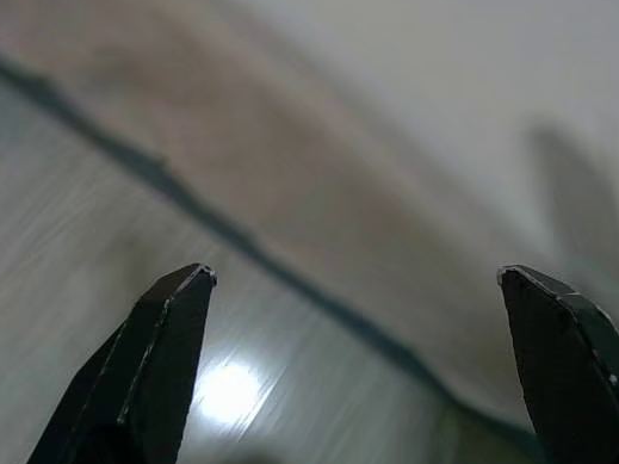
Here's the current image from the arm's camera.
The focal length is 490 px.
Operator: How far is the floor seen at (50, 294) from me, looking through this camera? Roughly is fine. Reply in plain English.
Robot: 62 cm, roughly.
Operator: What distance is there between pixel (604, 383) and the floor seen at (50, 294)? Roughly is fine. Reply in plain English.
Robot: Straight line: 67 cm.
Operator: Can you tell how far pixel (86, 413) is from the camera? Roughly is fine. Reply in plain English.
Robot: The depth is 7 cm.
Operator: How far from the camera would you say pixel (604, 383) is? Roughly is fine. Reply in plain English.
Robot: It's about 7 cm away.
Operator: Give the depth of pixel (310, 397) relative to the camera. Roughly is fine. Reply in plain English.
Robot: Maybe 66 cm.
Operator: How far away does pixel (241, 369) sit from the point where this was shot? Roughly is fine. Reply in plain English.
Robot: It's roughly 64 cm from the lens.
